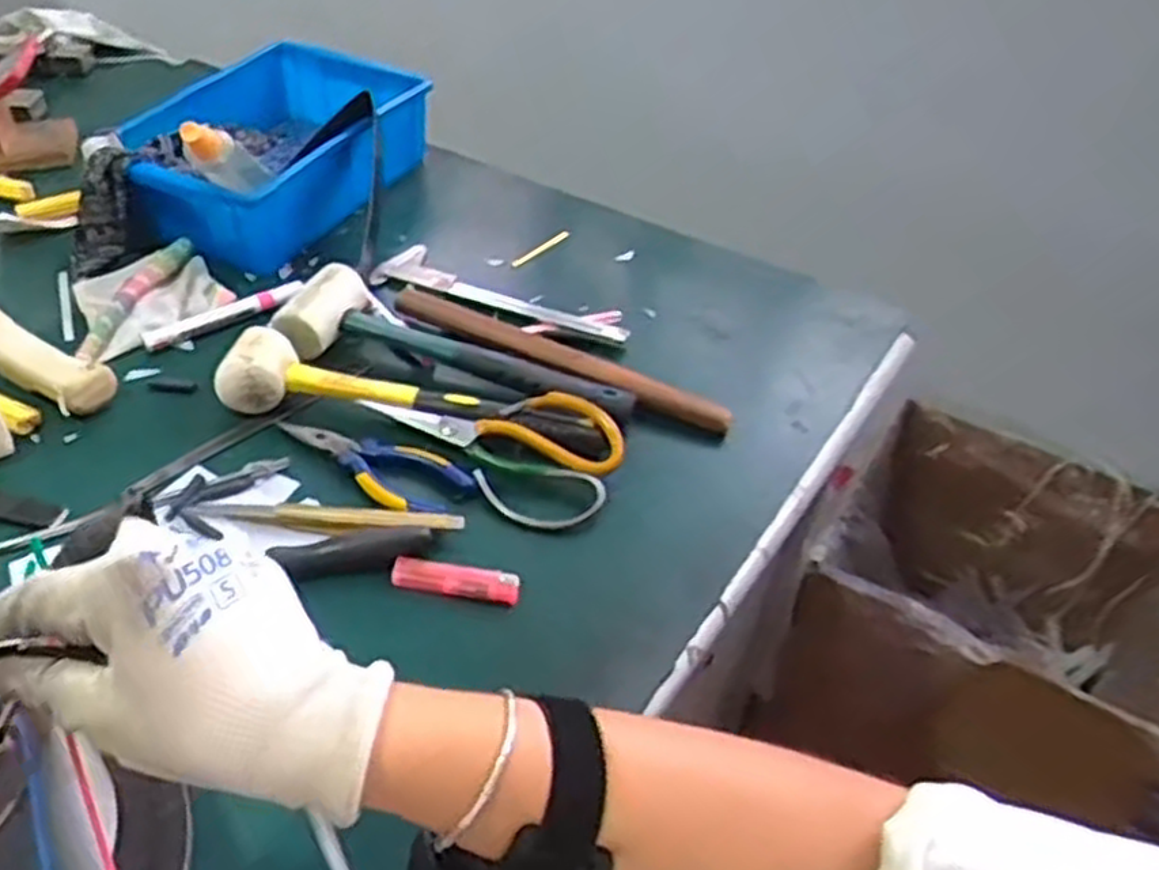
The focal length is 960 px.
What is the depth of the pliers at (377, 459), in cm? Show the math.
Edge pixels: (289, 436), (475, 481)
Actual size across the view ≈ 13.3 cm
Size in the image = sqrt((475 - 289)^2 + (481 - 436)^2) = 191 px
Distance from the camera = focal length * actual size / size in the image = 960 * 13.3 / 191 = 66.8 cm
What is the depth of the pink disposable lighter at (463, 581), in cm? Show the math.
Edge pixels: (392, 570), (521, 591)
Actual size across the view ≈ 8.1 cm
Size in the image = sqrt((521 - 392)^2 + (591 - 570)^2) = 131 px
Distance from the camera = focal length * actual size / size in the image = 960 * 8.1 / 131 = 59.4 cm
